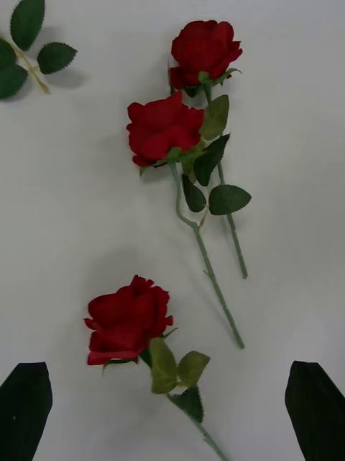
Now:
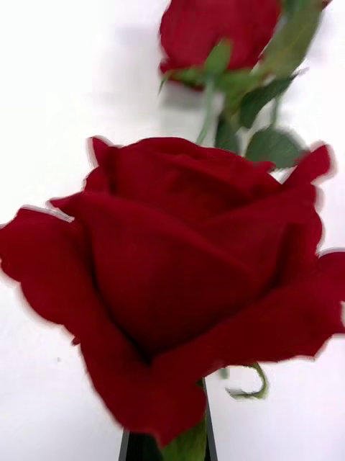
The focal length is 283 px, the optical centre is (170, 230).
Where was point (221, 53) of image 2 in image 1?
[176, 150]
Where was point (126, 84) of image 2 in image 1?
[116, 179]
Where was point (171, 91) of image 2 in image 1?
[146, 172]
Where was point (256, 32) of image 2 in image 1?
[192, 130]
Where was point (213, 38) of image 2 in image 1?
[168, 144]
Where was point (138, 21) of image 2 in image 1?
[108, 134]
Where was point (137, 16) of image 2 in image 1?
[106, 130]
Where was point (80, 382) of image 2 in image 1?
hidden
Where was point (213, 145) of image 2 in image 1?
[185, 197]
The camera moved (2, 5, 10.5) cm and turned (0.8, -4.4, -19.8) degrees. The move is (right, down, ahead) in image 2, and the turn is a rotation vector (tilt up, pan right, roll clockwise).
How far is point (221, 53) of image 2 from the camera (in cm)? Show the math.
Match in image 1: (176, 150)
Lens distortion: small
Without the rotation = (176, 150) rotated by (-0.8, 4.4, 19.8) degrees = (224, 164)
Parallax in y = 164 - 53 = 111 px
Pixels from centre = 164 - 230 = -66 px
Depth = (focal length * move down - pixels from centre * move ahead) / parallax = (283 * 5 - (-66) * 10.5) / 111 = (1415 - (-693)) / 111 = 2108 / 111 = 19.0 cm
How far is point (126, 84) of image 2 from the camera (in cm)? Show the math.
Match in image 1: (116, 179)
Lens distortion: small
Without the rotation = (116, 179) rotated by (-0.8, 4.4, 19.8) degrees = (157, 172)
Parallax in y = 172 - 84 = 88 px
Pixels from centre = 172 - 230 = -58 px
Depth = (focal length * move down - pixels from centre * move ahead) / parallax = (283 * 5 - (-58) * 10.5) / 88 = (1415 - (-609)) / 88 = 2024 / 88 = 23.0 cm
